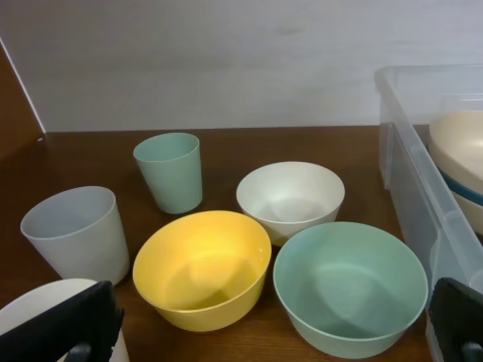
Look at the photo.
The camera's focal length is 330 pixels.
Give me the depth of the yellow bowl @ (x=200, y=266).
about 310 millimeters
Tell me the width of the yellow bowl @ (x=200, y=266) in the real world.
about 106 millimeters
